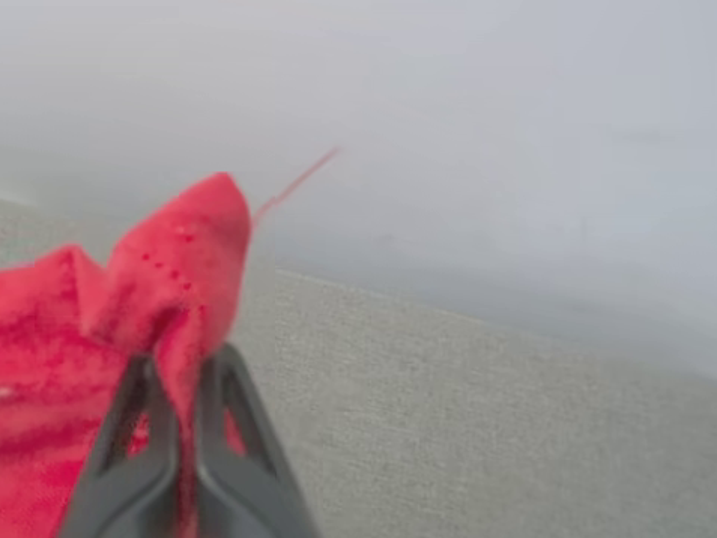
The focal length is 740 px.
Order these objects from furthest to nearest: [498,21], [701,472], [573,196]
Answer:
[573,196], [498,21], [701,472]

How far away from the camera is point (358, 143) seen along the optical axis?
602 millimetres

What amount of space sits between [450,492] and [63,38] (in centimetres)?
45.2

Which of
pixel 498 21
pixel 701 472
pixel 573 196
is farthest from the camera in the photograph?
pixel 573 196

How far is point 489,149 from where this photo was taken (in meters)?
0.591

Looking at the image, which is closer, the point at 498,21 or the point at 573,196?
the point at 498,21

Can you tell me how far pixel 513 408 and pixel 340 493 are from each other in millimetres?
128

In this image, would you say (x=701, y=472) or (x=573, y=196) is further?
(x=573, y=196)

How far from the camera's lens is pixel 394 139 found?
0.595m

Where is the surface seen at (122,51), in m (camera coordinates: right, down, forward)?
(-0.187, -0.176, 0.575)

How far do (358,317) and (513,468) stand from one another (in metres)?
0.131

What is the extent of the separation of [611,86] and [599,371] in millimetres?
190

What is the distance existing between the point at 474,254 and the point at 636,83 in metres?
0.184

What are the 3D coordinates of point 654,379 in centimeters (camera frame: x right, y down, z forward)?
(18.3, 7.2, 51.6)

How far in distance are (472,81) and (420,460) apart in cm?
27.4

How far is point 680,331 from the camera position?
686 mm

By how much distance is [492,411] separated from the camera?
462 mm

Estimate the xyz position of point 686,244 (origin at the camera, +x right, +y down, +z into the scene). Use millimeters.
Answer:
(239, -17, 621)

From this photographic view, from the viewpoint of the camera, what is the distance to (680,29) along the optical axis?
0.512 metres

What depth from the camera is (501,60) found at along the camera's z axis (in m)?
0.540

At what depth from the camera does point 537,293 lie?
684 millimetres

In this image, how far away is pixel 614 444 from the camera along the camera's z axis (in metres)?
0.466
